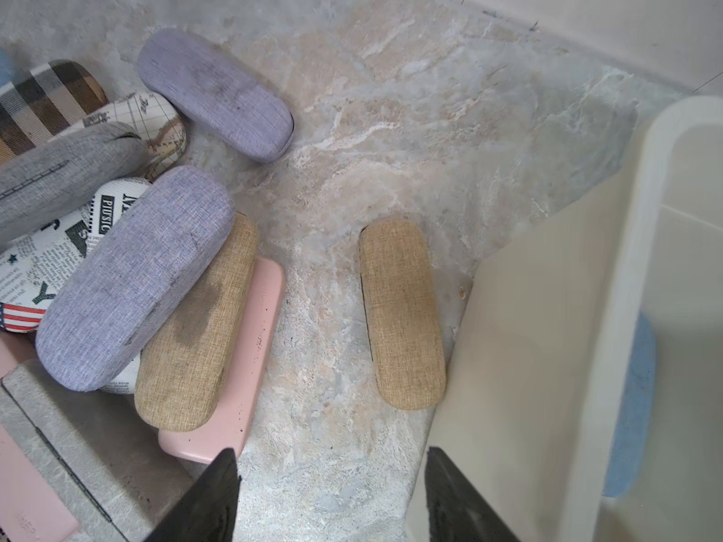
Question: Distance from the jaw tips to the pink case at (224,432) along the approach axis? Give it in millimeters. Return JSON.
Answer: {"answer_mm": 109}

Question: Relative to my fingertips, how far to the side is the pink case at (224,432)? Give it in millimeters. Return JSON. Count right as positive.
Answer: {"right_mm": -84}

Question: Calculate the gripper-frame translation, excluding approach, that aligns the gripper with the tub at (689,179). Give it in millimeters. Return JSON. Use signs: + is right and up.
Answer: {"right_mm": 209, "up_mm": 61}

Question: Along the approach vector, what's the offset from the TCP to the tub? Give it in millimeters. Return JSON.
Answer: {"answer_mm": 124}

